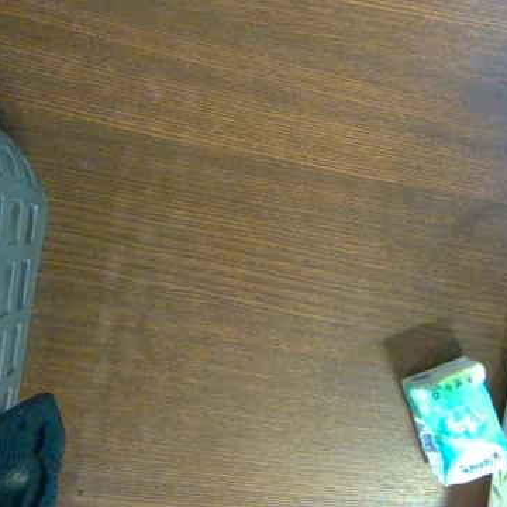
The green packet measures 52 mm across.
